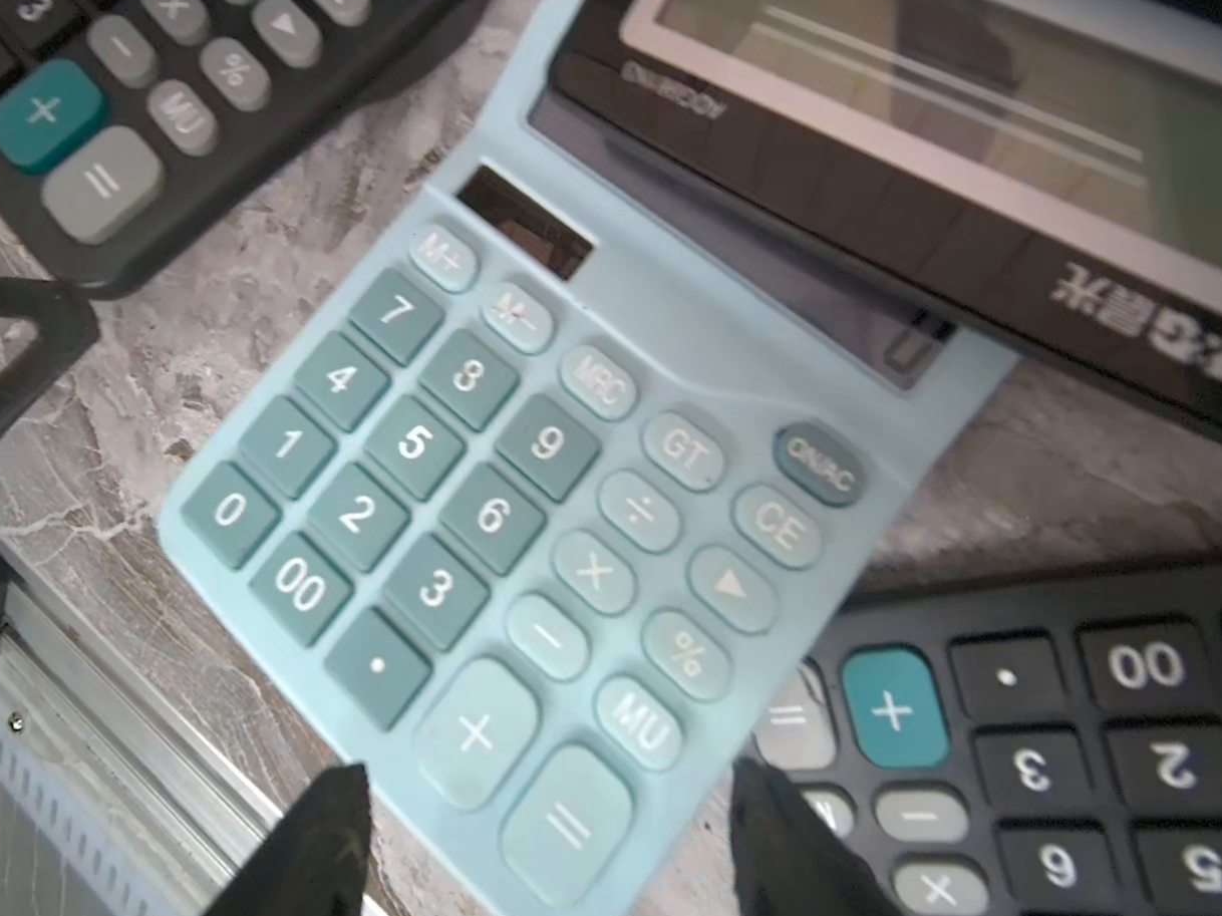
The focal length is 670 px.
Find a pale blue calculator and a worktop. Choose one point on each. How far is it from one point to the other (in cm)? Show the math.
Pale blue calculator: at (517, 502), depth: about 12.6 cm
Worktop: at (216, 323), depth: about 22.8 cm
Difference across the image: about 11.6 cm
Depth difference = 22.8 - 12.6 = 10.2 cm
Total distance = sqrt(difference across the image^2 + depth difference^2) = sqrt(11.6^2 + 10.2^2) = 15.4 cm
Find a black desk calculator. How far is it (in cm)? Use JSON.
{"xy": [1037, 135], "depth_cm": 10.2}
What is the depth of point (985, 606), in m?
0.136
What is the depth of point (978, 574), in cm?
14.6
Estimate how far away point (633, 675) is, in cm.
11.3
